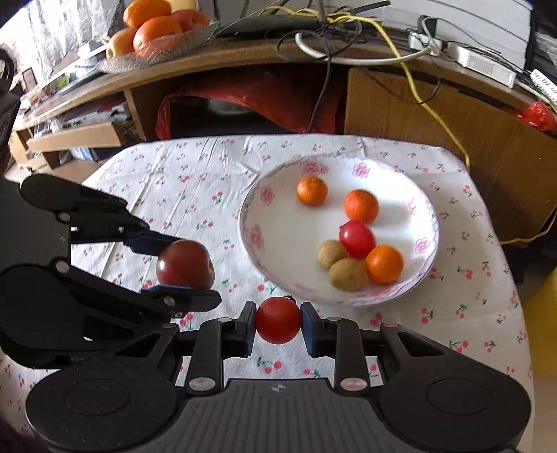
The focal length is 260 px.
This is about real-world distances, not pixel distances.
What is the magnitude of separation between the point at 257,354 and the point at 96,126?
0.538 metres

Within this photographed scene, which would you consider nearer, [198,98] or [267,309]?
[267,309]

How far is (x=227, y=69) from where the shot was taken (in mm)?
433

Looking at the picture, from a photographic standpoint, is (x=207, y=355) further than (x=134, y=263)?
No

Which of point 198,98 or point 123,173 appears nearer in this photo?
point 123,173

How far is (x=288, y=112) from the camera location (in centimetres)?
41.5

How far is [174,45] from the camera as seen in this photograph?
289mm

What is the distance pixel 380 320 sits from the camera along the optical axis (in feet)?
0.632

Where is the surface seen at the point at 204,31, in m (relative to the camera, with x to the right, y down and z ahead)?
(-0.127, -0.354, 0.302)

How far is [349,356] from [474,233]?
25.3 cm

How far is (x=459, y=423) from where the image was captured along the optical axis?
1.35 inches

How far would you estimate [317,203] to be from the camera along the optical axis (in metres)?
0.259

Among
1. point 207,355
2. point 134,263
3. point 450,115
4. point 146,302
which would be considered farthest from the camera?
point 450,115

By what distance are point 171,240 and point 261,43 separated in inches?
12.83

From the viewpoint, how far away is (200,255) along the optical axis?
0.165m

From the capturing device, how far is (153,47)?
0.880ft

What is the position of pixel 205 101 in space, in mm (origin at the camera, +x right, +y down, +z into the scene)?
(-154, -295, 454)

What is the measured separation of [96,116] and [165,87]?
0.605 ft

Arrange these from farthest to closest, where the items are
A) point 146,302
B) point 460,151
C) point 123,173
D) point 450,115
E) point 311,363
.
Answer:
point 123,173 > point 460,151 > point 450,115 > point 311,363 > point 146,302

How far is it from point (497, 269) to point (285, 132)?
387mm

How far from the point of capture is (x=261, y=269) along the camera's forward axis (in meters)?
0.195

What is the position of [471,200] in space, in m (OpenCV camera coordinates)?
(0.237, -0.057, 0.256)

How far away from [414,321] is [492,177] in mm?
308
